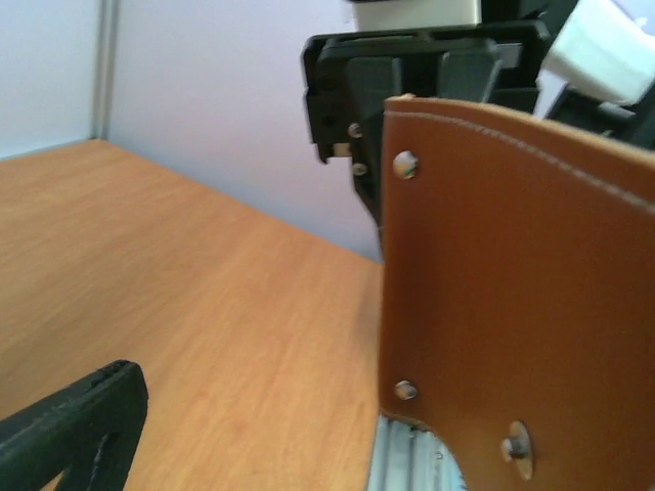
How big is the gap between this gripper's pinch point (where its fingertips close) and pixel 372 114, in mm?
97

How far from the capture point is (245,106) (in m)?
0.781

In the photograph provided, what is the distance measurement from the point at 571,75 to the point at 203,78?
2.165 ft

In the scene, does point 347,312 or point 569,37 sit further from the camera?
point 347,312

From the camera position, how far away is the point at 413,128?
0.085 m

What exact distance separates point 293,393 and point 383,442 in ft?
0.384

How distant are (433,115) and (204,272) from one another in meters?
0.560

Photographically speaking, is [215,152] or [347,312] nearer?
[347,312]

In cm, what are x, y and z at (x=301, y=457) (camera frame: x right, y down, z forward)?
(-2.3, 22.0, 40.7)

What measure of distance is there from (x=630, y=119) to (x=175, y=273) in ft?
1.876

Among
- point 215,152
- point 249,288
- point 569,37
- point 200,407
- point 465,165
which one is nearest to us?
point 465,165

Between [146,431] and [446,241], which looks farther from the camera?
[146,431]

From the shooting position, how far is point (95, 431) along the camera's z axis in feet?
0.245

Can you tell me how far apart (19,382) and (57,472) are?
1.317ft

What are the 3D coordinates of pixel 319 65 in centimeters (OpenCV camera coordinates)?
(-0.2, -7.3, 16.4)

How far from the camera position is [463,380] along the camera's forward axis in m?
0.090

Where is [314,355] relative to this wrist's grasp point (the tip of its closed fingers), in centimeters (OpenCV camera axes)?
(-1.3, 11.7, 44.0)

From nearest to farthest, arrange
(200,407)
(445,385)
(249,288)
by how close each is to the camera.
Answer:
1. (445,385)
2. (200,407)
3. (249,288)

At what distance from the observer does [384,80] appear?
5.93 inches

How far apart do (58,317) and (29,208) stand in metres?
0.235

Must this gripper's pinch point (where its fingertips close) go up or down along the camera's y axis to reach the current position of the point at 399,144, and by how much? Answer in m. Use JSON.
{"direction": "up", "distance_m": 0.056}

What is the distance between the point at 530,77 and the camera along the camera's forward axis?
0.545 ft

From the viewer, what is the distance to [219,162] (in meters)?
0.838

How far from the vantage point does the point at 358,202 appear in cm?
80.5

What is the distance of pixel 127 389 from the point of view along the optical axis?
0.085 metres

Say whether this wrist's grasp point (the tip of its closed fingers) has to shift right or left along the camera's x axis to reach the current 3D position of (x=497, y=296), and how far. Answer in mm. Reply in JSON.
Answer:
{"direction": "right", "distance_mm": 31}

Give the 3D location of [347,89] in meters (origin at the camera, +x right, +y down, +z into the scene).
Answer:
(0.010, -0.063, 0.166)
